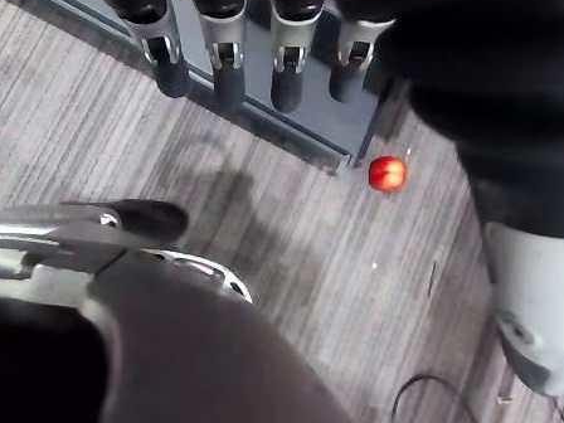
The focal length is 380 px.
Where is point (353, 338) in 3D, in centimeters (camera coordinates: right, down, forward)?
(12.6, 22.3, 69.4)

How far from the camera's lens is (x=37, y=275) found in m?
0.16

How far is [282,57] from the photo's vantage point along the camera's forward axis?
0.15 meters

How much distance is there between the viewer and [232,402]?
0.11 meters

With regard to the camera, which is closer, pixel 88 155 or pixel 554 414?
pixel 88 155

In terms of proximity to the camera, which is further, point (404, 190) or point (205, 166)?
point (404, 190)

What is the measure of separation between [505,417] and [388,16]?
944 mm

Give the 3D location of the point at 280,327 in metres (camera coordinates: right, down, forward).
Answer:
(-0.003, 0.195, 0.654)

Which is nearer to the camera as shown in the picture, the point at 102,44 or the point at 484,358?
the point at 102,44

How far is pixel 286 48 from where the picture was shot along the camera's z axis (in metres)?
0.14

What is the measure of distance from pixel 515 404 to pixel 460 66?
94.7 centimetres

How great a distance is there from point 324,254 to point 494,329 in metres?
0.39

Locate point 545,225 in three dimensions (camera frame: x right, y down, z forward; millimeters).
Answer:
(52, 3, 78)

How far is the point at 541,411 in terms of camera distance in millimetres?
819

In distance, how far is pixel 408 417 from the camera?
72.2 cm

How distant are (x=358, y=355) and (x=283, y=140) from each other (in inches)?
15.85

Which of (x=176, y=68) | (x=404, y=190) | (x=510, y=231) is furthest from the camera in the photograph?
(x=404, y=190)

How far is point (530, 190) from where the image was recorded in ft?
0.24

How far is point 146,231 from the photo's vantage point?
0.58 meters

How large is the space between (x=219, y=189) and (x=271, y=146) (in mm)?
116

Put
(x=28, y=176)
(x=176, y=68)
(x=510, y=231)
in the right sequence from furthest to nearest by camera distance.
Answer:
(x=28, y=176) → (x=176, y=68) → (x=510, y=231)

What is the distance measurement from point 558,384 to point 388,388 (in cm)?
66.3

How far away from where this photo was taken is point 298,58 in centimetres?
15.2
